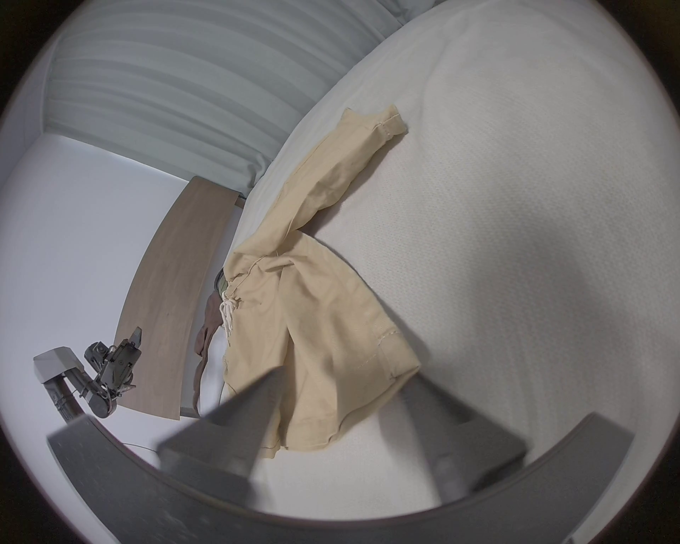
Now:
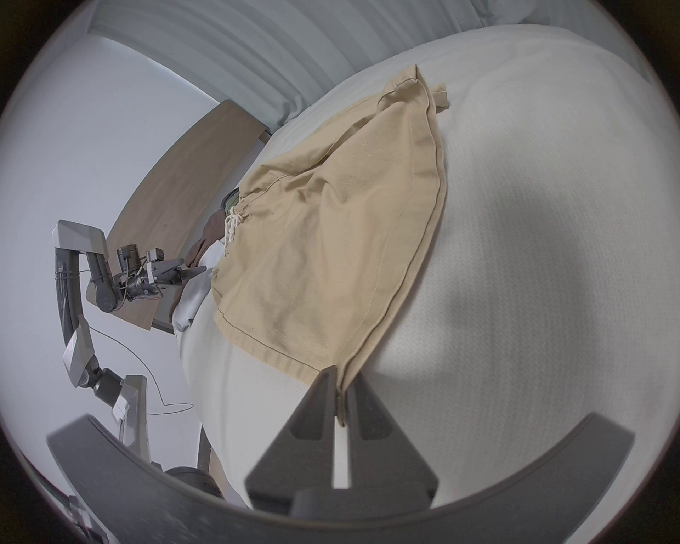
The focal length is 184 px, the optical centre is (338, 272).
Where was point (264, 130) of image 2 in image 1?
[237, 196]
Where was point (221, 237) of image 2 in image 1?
[221, 324]
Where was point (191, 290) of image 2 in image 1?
[208, 382]
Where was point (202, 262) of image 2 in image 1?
[211, 352]
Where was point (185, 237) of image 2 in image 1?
[190, 321]
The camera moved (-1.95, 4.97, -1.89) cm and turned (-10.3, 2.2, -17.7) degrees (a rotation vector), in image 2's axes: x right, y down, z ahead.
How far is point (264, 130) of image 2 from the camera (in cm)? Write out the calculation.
Match in image 1: (237, 196)
Lens distortion: too large to triangulate
Estimated depth ≈ 108.9 cm
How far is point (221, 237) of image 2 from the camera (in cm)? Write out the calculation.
Match in image 1: (221, 324)
Lens distortion: too large to triangulate
Estimated depth ≈ 45.0 cm
